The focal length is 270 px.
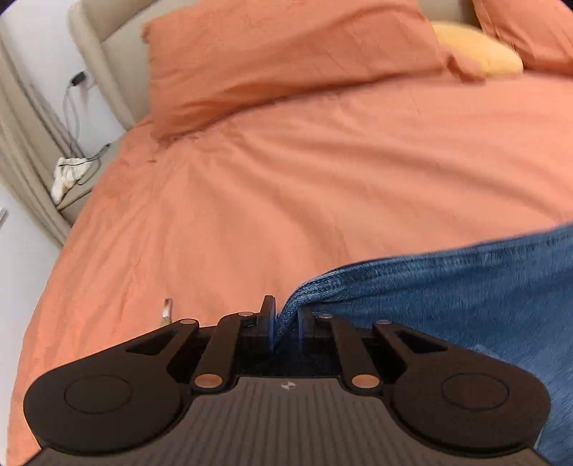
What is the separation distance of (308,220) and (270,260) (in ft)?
0.16

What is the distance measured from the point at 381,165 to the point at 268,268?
0.489 feet

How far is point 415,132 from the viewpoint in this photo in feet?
0.86

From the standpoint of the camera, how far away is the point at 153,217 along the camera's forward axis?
339 millimetres

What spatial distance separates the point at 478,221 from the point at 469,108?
0.20 m

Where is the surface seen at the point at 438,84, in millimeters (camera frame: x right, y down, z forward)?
(233, -255, 316)

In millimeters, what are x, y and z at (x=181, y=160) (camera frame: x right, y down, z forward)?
(-180, -150, 416)

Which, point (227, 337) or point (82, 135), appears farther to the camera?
point (82, 135)

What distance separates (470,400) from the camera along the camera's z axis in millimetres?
47

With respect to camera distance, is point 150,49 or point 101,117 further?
point 101,117

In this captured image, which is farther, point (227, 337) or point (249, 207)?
point (249, 207)

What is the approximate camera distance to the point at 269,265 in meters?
0.23

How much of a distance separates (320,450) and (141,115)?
97.1 centimetres

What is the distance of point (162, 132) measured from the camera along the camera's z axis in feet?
1.61

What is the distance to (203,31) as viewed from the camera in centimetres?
35.9

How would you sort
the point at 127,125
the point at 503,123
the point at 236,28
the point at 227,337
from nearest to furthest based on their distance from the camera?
the point at 227,337
the point at 503,123
the point at 236,28
the point at 127,125

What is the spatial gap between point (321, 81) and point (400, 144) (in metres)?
0.22

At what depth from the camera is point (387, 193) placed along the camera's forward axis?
0.23 m

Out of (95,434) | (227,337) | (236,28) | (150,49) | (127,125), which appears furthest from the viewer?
(127,125)

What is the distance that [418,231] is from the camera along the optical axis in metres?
0.20

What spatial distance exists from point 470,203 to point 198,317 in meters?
0.25

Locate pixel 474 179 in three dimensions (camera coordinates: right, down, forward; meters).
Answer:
(0.172, -0.064, 0.201)

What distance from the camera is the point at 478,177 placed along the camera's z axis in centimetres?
20.0
